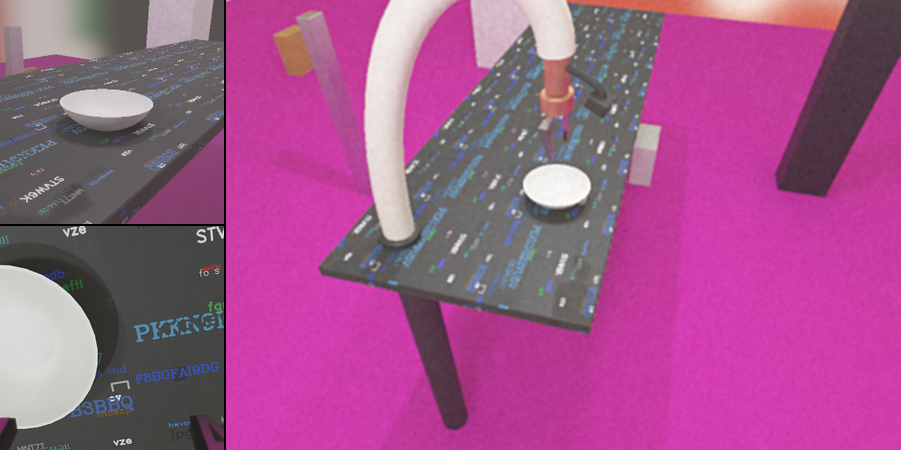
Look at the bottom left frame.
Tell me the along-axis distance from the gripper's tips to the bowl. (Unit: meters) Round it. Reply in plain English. 0.20m.
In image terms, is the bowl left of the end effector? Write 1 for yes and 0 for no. 1
